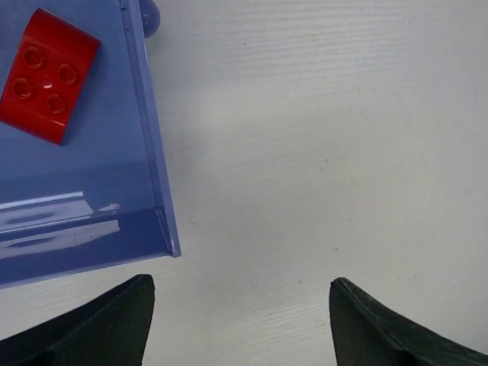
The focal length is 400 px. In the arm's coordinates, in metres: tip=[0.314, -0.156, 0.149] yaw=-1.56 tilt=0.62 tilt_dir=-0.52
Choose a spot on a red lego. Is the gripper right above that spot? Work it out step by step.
Red lego: at (56, 52)
Spot straight below the gripper: (179, 200)
Gap right in the picture ~ -0.060 m
Gap up in the picture ~ 0.087 m
Picture right, in the arm's axes = (cos(yaw), sin(yaw)) = (cos(-1.56), sin(-1.56)) = (0.011, -1.000)
Picture up, in the arm's axes = (-sin(yaw), cos(yaw)) = (1.000, 0.011)
Move = gap right * picture right + gap up * picture up = -0.060 * (0.011, -1.000) + 0.087 * (1.000, 0.011) = (0.086, 0.061) m
New position = tip + move = (0.314, -0.156) + (0.086, 0.061) = (0.400, -0.095) m
Length of the move = sqrt(0.086**2 + 0.061**2) = 0.105 m
Lined up (within 0.02 m)? 0.105 >= 0.02, so no
